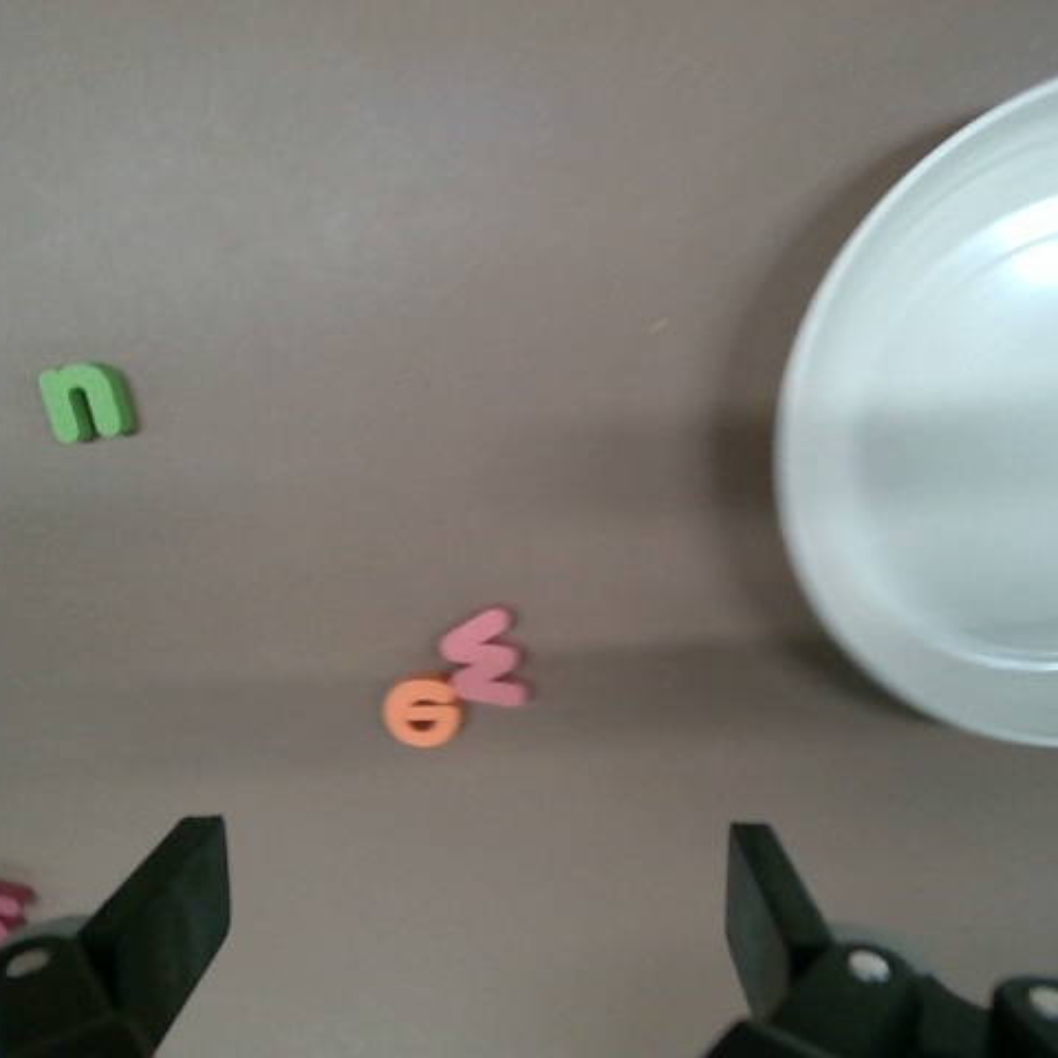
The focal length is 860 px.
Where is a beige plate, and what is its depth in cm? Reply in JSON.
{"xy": [1021, 662], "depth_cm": 27.9}
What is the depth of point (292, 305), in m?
0.269
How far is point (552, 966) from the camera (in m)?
0.326
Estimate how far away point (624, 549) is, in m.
0.284
